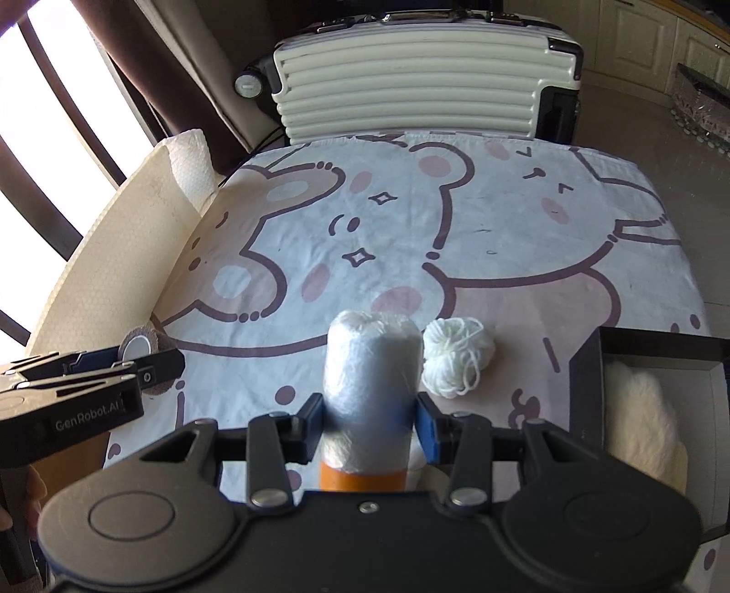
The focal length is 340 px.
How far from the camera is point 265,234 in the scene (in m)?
0.438

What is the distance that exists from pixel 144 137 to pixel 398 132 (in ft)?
1.597

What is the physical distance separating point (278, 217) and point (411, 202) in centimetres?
18.5

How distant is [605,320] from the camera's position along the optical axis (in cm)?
28.9

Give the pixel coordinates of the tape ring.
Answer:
(141, 350)

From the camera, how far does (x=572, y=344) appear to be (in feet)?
0.935

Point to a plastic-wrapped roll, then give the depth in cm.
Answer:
[371, 379], 12.0 cm

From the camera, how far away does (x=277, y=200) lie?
473 millimetres

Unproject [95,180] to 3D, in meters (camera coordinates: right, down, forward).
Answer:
(-0.469, -0.228, 0.394)

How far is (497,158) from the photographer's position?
43.2cm

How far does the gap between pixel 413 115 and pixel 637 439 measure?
513mm

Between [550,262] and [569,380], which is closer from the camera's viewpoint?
[569,380]

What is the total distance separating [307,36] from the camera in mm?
405

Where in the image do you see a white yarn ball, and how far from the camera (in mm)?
(456, 361), 256 mm

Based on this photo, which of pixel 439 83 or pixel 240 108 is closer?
pixel 439 83

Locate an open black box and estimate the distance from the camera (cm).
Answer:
(589, 365), 22.6 cm

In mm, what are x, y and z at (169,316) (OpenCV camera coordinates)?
(-283, 2, 410)

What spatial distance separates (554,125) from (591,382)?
430 mm

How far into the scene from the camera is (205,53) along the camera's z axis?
35.7 centimetres

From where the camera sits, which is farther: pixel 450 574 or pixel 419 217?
pixel 419 217

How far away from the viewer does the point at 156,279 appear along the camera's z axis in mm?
434
